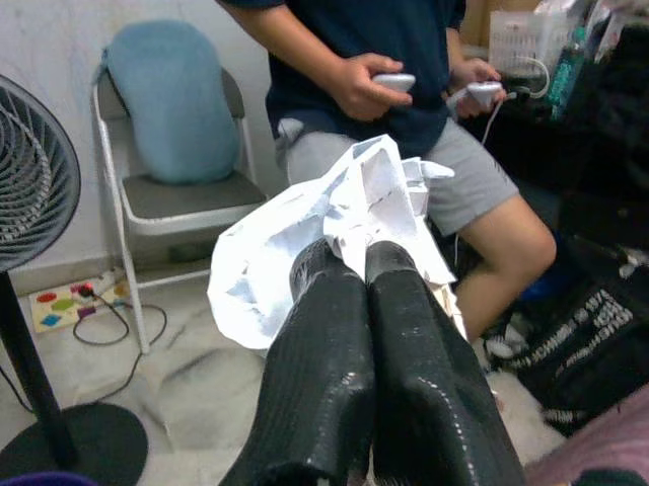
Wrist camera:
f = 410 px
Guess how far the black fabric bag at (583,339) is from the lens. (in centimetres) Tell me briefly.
The range from the camera to the black fabric bag at (583,339) is 91.2 centimetres.
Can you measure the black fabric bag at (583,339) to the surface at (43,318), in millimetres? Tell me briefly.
The distance from the black fabric bag at (583,339) to the surface at (43,318) is 1408 millimetres.
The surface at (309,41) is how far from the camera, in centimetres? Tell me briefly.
The distance between the lens and the surface at (309,41) is 67.1 centimetres.
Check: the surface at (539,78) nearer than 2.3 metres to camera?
yes
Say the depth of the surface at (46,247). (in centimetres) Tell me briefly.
The surface at (46,247) appears at a camera distance of 53.2 centimetres.
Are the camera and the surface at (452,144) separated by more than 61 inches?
no
